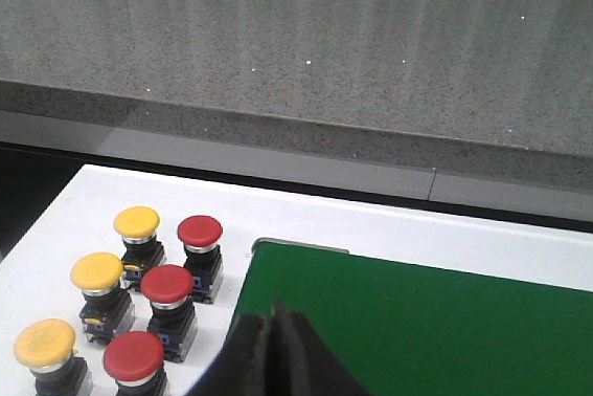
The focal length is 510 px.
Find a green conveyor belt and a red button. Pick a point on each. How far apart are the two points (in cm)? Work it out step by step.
Green conveyor belt: at (488, 361), depth ≈ 34.6 cm
Red button: at (133, 356), depth ≈ 33.7 cm
Difference across the image ≈ 23.6 cm
Depth difference = 34.6 - 33.7 = 0.9 cm
Straight-line distance = √(difference across the image² + depth difference²) = √(23.6² + 0.9²) = 23.6 cm
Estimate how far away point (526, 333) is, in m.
0.37
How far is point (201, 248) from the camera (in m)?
0.43
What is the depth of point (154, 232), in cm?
44.4
